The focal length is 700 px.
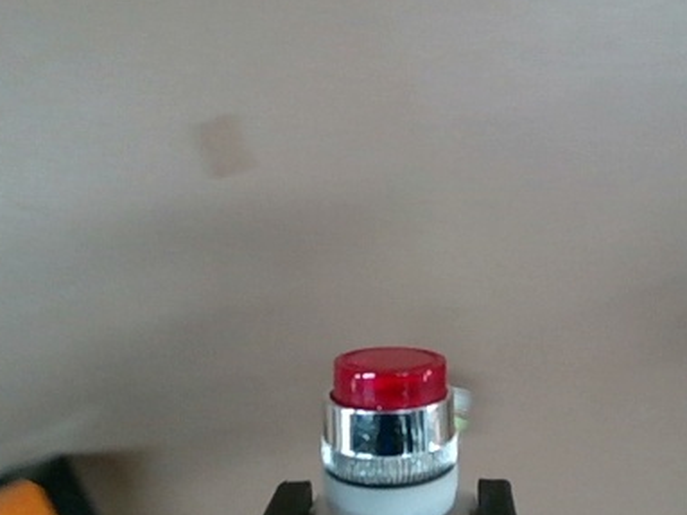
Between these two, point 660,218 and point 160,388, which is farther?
point 160,388

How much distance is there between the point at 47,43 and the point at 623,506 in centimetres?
40.2

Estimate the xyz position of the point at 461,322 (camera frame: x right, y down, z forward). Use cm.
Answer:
(6.5, 3.5, 37.7)

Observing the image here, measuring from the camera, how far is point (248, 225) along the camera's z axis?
37.7 cm

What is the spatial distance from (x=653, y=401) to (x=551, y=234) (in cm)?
11.5

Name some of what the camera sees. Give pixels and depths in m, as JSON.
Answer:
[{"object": "red button", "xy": [390, 438], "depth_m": 0.137}]

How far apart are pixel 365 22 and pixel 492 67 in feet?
0.22

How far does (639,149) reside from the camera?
35.0 centimetres

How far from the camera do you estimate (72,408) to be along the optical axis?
40.5 cm

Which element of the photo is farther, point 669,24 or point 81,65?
point 81,65

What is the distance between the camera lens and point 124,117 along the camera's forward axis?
37.1 centimetres

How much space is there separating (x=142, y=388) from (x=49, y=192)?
115 millimetres

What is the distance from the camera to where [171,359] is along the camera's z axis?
1.295 ft

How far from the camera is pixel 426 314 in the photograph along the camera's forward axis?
378 millimetres

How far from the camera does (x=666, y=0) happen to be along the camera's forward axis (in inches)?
13.18

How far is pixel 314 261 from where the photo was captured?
0.38 meters

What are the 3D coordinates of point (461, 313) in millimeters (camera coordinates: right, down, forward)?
(65, 30, 376)

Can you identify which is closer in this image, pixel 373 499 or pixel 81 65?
pixel 373 499
